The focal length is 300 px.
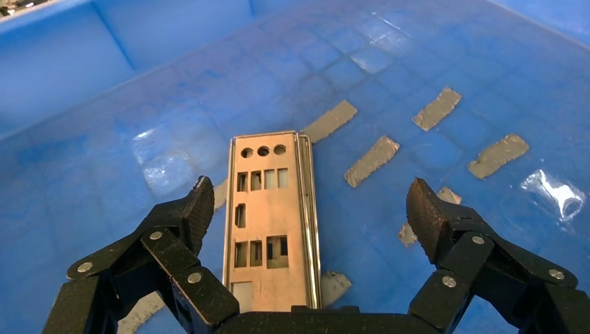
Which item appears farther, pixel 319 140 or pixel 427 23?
pixel 427 23

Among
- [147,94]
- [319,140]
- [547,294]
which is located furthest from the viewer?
[147,94]

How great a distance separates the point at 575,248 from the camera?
0.167 metres

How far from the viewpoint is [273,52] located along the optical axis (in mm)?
289

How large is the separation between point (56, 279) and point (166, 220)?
0.449ft

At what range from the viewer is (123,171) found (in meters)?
0.231

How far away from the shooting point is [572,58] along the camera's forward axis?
0.802ft

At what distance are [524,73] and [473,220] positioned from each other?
0.194 meters

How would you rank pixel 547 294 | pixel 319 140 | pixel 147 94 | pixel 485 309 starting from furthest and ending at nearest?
pixel 147 94 > pixel 319 140 > pixel 485 309 > pixel 547 294

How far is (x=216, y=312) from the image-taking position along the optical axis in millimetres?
75

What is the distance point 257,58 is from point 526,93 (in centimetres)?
22.6

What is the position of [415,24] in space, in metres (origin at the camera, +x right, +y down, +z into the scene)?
(0.115, -0.141, 0.290)

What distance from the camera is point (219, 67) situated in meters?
0.285

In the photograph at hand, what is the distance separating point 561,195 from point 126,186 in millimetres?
292

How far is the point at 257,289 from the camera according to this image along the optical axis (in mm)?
161

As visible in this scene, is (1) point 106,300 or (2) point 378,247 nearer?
(1) point 106,300

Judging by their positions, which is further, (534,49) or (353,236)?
(534,49)

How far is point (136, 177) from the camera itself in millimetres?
227

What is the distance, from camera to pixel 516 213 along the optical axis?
18.0 cm

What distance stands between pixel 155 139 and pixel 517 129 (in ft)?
0.900

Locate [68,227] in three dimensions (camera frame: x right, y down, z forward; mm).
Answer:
(-158, 40, 209)

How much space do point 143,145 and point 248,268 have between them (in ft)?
0.476

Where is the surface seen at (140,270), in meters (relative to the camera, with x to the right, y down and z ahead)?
(-0.051, 0.033, 0.100)
